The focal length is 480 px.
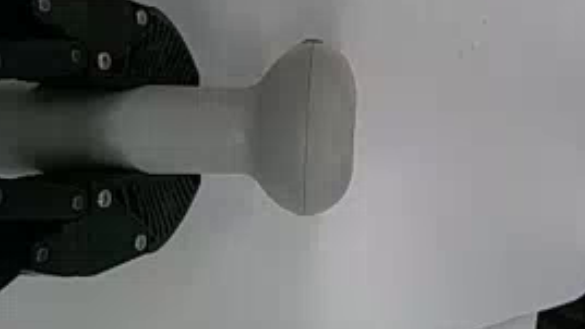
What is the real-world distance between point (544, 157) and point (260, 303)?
26.3cm

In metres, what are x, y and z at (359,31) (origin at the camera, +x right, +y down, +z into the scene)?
(0.040, -0.080, 0.276)

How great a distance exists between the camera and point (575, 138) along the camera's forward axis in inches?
15.58

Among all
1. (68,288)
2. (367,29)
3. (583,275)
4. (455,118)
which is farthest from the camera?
(583,275)

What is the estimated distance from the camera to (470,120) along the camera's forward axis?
33.1 cm

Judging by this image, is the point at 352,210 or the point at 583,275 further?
the point at 583,275

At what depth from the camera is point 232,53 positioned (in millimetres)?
244

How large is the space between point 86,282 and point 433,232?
216mm

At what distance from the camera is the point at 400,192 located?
1.023 feet

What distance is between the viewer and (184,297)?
256 mm

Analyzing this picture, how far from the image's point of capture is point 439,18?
0.993ft

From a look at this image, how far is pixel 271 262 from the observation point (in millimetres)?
276

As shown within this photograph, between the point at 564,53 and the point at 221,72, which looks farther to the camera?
the point at 564,53

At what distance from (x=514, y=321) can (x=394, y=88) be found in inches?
11.04

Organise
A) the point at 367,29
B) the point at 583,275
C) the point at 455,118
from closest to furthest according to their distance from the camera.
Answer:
the point at 367,29
the point at 455,118
the point at 583,275

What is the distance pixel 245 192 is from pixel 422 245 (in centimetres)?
14.0

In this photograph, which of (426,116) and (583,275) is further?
(583,275)

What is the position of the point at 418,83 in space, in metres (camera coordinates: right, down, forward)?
(0.083, -0.053, 0.303)

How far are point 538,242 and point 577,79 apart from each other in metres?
0.147

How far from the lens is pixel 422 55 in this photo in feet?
0.988

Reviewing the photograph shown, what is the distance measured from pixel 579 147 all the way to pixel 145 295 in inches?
14.63

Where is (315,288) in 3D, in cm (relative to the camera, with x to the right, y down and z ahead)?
(1.5, 7.5, 29.3)

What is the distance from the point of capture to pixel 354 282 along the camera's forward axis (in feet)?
1.005
